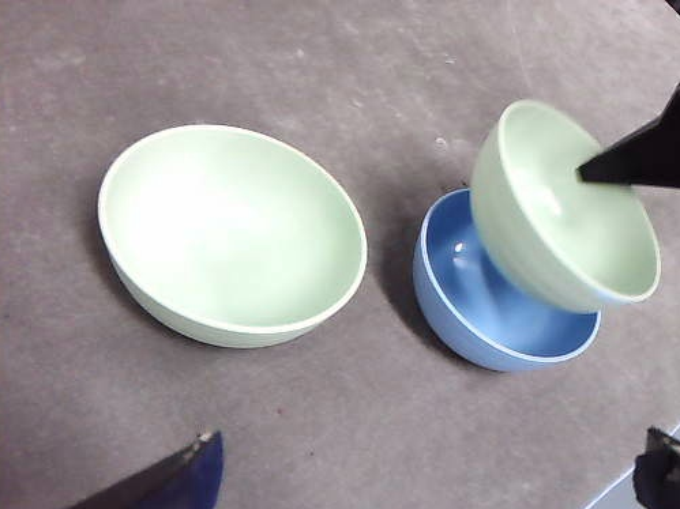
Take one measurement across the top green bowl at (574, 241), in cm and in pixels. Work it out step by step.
True span ≈ 12.3 cm
Edges: (493, 129), (619, 303)
Span in the image = √((619 - 493)² + (303 - 129)²) = 215 px
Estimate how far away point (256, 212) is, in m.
0.385
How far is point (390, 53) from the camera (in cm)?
56.9
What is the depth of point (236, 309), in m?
0.359
